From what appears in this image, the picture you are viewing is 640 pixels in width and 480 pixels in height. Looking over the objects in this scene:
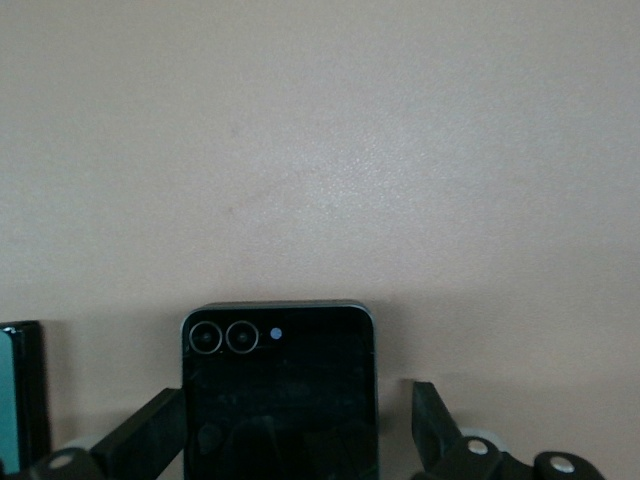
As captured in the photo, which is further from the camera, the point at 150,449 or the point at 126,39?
the point at 126,39

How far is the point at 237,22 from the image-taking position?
15.7 cm

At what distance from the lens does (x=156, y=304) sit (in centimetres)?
15.5

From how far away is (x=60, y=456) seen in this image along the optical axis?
104 millimetres

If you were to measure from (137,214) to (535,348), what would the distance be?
0.17 m

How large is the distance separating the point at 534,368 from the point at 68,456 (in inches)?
6.39

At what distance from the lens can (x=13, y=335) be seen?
0.14 meters

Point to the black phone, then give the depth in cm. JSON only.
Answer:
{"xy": [280, 395], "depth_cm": 13.9}

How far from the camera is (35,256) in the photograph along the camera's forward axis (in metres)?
0.15

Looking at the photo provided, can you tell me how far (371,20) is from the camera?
0.16m

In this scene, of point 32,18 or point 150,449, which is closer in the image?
point 150,449

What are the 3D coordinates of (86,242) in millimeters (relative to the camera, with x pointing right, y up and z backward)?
(-95, 1, -155)

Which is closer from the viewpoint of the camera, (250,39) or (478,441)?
(478,441)

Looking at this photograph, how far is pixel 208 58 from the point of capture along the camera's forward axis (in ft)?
0.51

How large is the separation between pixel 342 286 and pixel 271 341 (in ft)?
0.12

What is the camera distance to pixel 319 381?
0.14m

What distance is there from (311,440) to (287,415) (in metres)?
0.01

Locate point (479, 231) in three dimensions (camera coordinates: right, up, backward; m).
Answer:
(0.063, 0.005, -0.156)
